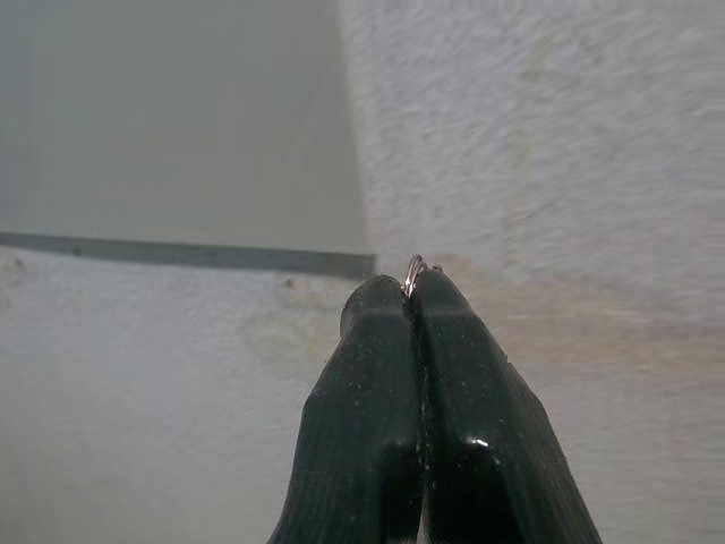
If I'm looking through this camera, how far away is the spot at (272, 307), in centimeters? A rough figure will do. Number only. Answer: 18
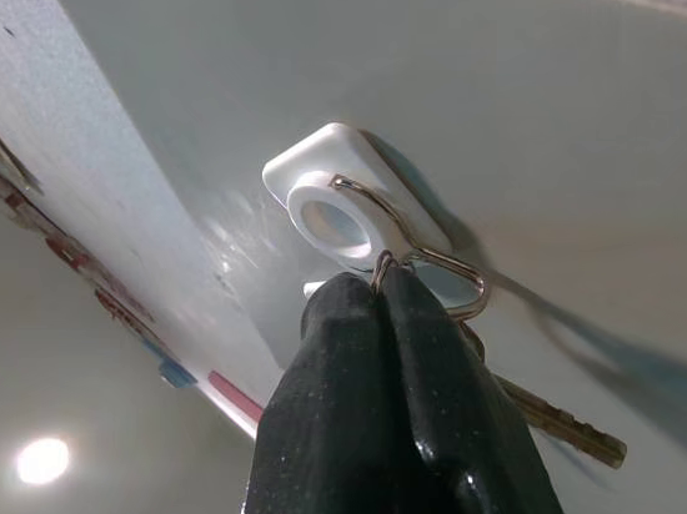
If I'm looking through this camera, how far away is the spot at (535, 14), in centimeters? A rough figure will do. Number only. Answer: 7
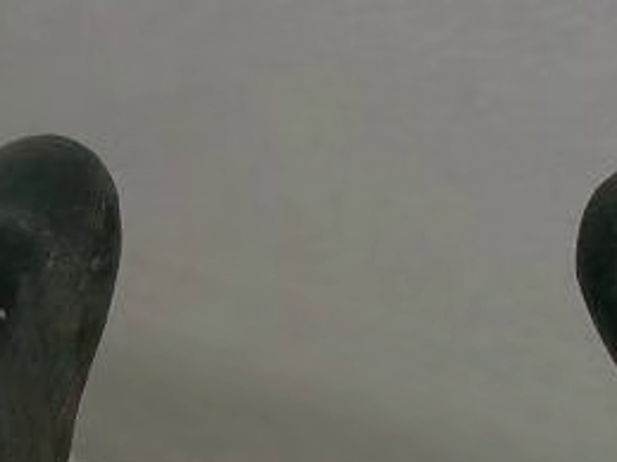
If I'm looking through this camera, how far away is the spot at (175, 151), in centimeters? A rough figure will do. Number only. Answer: 40
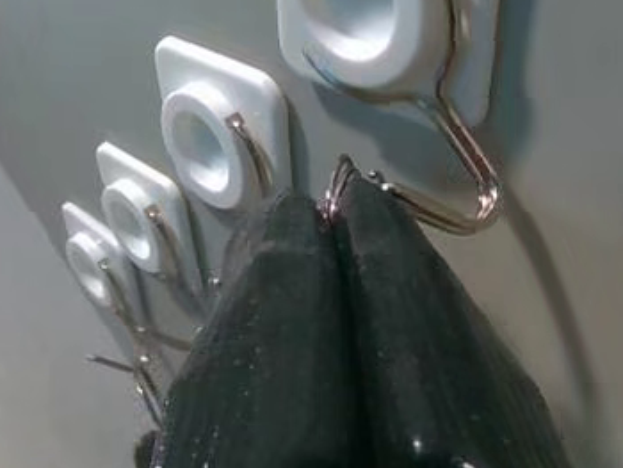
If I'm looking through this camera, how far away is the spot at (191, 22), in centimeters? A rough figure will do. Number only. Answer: 16
